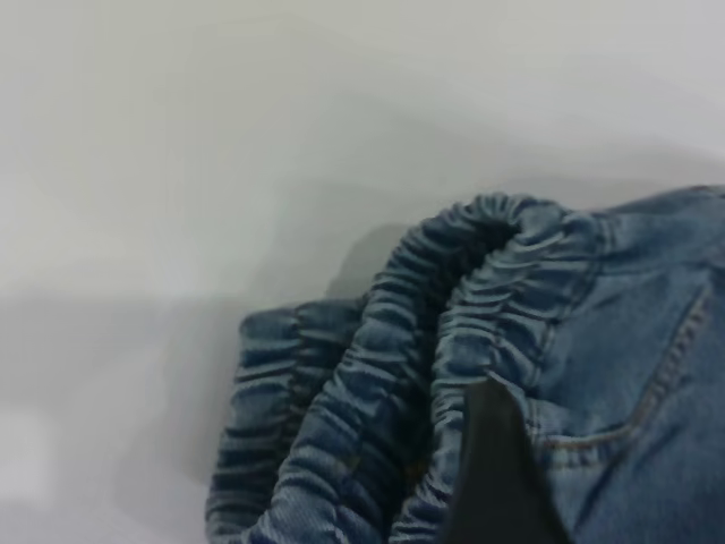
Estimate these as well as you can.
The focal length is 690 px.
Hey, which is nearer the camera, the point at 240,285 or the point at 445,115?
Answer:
Between the point at 240,285 and the point at 445,115, the one closer to the camera is the point at 240,285.
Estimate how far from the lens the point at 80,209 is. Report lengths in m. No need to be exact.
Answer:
From where the picture was taken, the point at 80,209 is about 0.20 meters away.
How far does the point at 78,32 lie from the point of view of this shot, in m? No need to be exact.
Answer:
The point at 78,32 has a depth from the camera of 0.21 meters.
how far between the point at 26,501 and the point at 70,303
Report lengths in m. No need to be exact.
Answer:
The point at 26,501 and the point at 70,303 sit about 0.05 meters from each other.
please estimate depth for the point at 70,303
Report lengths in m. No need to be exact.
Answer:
The z-distance from the camera to the point at 70,303 is 0.20 meters.
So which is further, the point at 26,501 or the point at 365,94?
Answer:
Checking the point at 26,501 against the point at 365,94, the farther from the camera turns out to be the point at 365,94.
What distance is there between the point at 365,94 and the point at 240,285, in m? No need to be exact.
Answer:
The real-world distance between the point at 365,94 and the point at 240,285 is approximately 0.08 meters.
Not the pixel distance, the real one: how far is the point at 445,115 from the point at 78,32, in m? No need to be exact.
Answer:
From the point at 445,115 to the point at 78,32 it is 0.12 meters.
